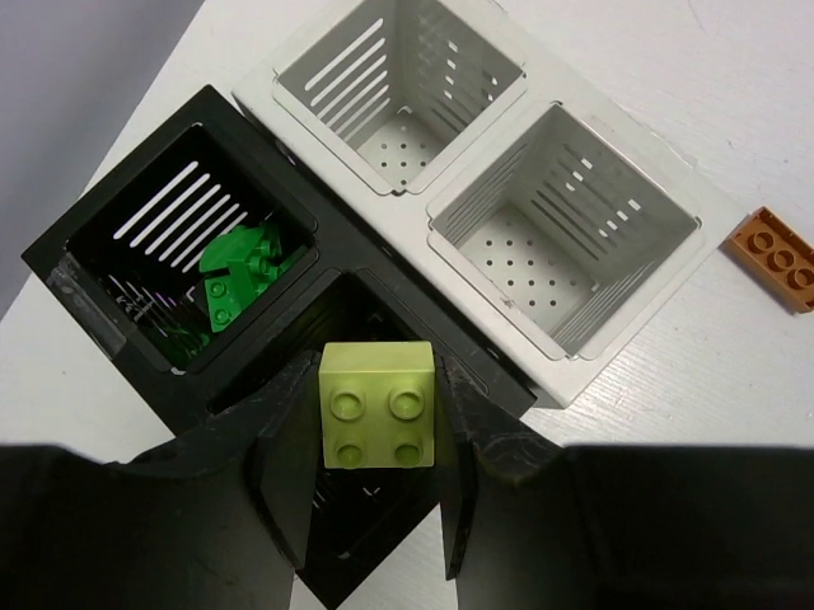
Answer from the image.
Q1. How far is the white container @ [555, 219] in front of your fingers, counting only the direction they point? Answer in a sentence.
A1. That'd be 13.5 centimetres.

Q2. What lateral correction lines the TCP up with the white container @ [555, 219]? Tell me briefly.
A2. Looks like 9.3 centimetres right.

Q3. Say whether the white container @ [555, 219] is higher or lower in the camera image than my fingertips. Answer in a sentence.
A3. The white container @ [555, 219] is higher in the camera image.

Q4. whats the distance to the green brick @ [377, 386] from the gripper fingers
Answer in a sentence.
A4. Distance is 1.8 centimetres.

